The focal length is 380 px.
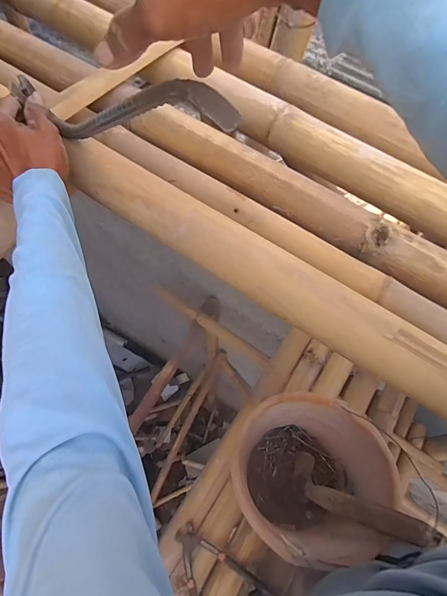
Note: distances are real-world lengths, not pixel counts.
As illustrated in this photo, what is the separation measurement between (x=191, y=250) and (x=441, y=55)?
29.1 cm

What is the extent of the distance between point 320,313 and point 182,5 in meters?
0.287

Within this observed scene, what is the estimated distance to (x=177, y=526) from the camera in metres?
0.760

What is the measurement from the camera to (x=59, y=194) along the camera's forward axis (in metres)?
0.380

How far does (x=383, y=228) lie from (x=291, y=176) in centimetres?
12.9

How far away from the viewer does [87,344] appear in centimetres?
31.2

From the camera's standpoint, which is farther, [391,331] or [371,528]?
[371,528]

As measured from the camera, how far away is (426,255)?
0.437 m

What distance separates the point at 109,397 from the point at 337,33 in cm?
28.8

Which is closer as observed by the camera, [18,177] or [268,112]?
[18,177]

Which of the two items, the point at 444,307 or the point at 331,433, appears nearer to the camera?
the point at 444,307

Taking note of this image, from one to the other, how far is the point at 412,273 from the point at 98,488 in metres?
0.394

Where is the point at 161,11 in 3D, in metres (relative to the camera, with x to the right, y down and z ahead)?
(-0.032, -0.150, 0.197)

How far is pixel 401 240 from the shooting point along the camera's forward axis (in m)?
0.443

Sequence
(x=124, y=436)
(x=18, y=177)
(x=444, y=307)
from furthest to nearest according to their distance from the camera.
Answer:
1. (x=444, y=307)
2. (x=18, y=177)
3. (x=124, y=436)

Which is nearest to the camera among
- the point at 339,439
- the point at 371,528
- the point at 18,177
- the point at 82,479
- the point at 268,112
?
the point at 82,479

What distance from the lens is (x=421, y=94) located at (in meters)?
0.204

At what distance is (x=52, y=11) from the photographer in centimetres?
62.7

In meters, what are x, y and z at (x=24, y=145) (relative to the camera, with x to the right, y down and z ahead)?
(-0.201, -0.154, 0.379)

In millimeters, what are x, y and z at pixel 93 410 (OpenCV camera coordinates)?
(-100, 86, 288)

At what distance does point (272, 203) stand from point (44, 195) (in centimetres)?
26.7

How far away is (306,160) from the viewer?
532 mm

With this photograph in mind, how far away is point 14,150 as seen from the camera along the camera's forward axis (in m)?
0.379
